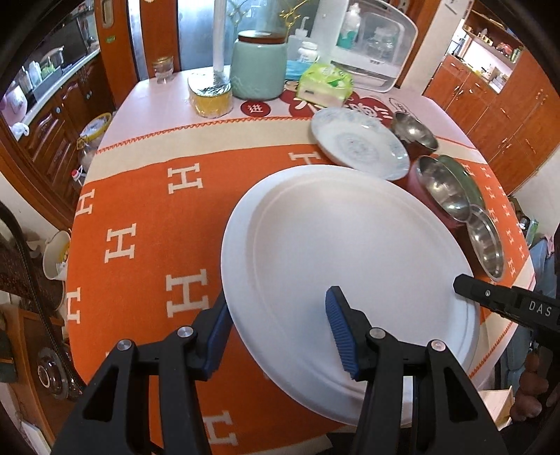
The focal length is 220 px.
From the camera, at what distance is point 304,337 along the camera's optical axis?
113mm

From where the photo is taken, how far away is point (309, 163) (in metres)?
0.294

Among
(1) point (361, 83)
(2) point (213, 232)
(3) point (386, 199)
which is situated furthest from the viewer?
(1) point (361, 83)

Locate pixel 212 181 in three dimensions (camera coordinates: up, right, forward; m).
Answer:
(0.071, -0.083, 0.257)

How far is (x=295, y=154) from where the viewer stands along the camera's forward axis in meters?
0.298

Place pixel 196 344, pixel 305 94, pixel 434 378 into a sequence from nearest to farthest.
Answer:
pixel 434 378 → pixel 196 344 → pixel 305 94

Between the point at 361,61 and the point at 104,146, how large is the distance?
595 mm

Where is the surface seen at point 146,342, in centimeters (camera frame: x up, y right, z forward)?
(-10.5, -13.3, 16.8)

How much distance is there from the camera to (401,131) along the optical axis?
1.000ft

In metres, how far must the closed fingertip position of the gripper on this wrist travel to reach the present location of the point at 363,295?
0.060

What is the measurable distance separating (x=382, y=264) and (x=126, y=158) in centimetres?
36.5

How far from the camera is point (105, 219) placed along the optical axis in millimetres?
213

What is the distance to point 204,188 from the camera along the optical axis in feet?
0.825

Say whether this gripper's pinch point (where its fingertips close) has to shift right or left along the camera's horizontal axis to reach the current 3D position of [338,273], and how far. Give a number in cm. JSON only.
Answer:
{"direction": "right", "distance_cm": 4.2}

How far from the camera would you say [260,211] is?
14.1cm

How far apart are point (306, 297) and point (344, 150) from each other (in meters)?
0.268

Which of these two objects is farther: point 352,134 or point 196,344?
point 352,134

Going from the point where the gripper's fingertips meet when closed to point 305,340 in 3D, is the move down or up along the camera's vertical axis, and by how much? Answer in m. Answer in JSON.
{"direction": "down", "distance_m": 0.023}

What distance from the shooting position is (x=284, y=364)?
8.0 cm

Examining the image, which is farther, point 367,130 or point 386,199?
point 367,130

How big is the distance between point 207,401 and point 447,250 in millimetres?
275

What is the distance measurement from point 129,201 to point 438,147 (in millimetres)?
527

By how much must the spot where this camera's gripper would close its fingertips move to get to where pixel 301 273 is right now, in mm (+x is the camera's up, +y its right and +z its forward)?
(12, 15, 6)

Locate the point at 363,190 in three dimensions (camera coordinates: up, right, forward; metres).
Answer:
(0.043, 0.079, 0.184)

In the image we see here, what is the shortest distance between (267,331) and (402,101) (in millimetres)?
754

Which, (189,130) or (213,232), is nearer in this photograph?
(213,232)

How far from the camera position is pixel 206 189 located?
0.823 ft
